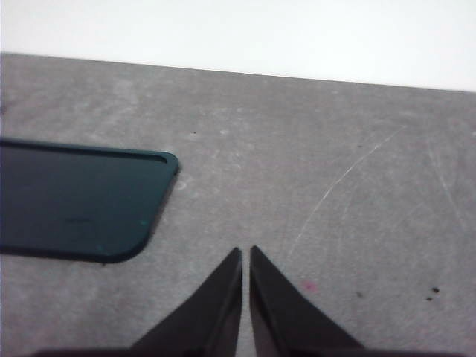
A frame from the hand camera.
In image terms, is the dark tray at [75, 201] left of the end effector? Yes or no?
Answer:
Yes.
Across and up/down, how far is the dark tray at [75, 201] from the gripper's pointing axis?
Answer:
Left by 15.8 centimeters; down by 6.3 centimeters.
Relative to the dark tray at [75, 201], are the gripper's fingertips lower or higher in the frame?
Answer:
Lower.
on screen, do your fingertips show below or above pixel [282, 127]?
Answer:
Below.
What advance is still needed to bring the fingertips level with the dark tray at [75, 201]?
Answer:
Around 18.2 centimeters.
